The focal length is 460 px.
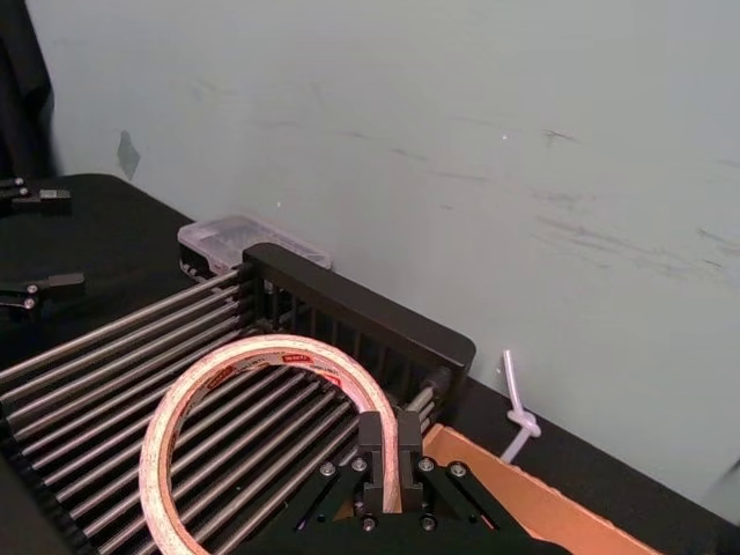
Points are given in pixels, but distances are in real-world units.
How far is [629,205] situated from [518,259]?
0.289ft

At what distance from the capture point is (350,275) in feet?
1.593

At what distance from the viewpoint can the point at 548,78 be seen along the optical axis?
30.1cm

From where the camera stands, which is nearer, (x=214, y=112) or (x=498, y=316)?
(x=498, y=316)

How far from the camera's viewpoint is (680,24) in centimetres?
25.0

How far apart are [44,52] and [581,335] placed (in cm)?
93.0

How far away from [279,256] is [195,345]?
3.95 inches

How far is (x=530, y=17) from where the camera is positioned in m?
0.296

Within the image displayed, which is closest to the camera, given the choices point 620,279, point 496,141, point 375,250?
point 620,279

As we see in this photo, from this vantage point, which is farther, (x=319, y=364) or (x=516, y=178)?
(x=516, y=178)

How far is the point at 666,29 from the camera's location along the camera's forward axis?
25.5cm

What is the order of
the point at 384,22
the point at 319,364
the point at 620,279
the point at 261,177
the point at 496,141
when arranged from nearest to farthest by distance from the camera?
the point at 319,364, the point at 620,279, the point at 496,141, the point at 384,22, the point at 261,177

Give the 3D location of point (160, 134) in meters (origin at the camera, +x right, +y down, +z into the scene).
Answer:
(-0.294, -0.207, 0.626)

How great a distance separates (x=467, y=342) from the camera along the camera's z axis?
1.032 ft

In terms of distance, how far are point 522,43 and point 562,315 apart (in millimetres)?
198

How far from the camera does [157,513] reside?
0.156 metres

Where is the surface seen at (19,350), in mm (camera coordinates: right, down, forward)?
(-300, 57, 382)

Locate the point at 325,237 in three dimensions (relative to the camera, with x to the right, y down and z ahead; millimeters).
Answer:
(-51, -50, 490)

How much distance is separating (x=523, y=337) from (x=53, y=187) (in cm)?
71.0

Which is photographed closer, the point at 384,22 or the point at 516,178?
the point at 516,178

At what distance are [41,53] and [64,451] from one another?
2.566 feet

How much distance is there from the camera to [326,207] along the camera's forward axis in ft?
1.554

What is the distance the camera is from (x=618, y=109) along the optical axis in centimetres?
28.2
